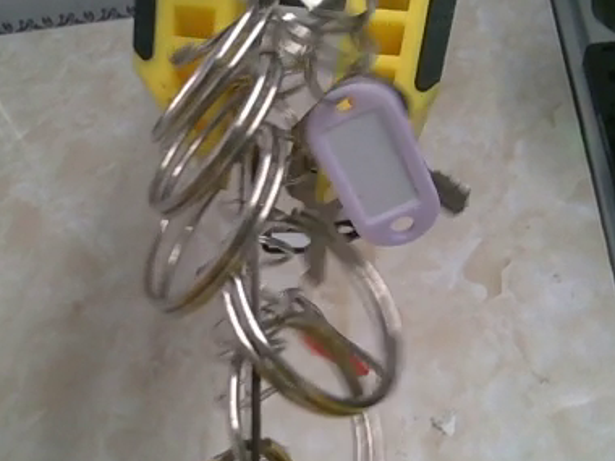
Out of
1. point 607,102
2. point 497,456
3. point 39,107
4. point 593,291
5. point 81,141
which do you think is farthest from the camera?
point 39,107

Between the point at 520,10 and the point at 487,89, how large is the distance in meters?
0.11

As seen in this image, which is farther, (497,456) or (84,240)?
(84,240)

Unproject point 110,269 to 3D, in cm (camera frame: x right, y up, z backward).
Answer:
(-14.9, -2.9, -47.1)

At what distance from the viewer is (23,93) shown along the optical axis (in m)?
0.65

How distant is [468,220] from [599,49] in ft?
0.65

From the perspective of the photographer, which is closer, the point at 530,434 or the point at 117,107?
the point at 530,434

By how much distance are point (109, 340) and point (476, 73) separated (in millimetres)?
362

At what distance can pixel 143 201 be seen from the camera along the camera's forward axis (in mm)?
512

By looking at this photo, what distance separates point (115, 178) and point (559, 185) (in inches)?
13.65

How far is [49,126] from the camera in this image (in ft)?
1.98

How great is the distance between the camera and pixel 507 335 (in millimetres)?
384

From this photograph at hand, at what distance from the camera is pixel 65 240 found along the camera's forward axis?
49.9 cm

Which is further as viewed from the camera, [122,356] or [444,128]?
[444,128]

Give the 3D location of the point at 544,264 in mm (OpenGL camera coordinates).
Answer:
(149, -22, -412)

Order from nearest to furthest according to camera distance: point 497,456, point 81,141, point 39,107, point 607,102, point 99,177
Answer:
1. point 497,456
2. point 607,102
3. point 99,177
4. point 81,141
5. point 39,107

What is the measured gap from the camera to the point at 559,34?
56.1 centimetres

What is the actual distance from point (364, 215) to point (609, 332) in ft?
0.94

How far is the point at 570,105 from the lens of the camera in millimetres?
500

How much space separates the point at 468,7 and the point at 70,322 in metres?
0.45

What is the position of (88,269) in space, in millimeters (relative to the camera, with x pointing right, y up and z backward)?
(-168, -30, -475)

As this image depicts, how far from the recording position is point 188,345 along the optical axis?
41.6 centimetres

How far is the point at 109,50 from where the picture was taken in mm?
671
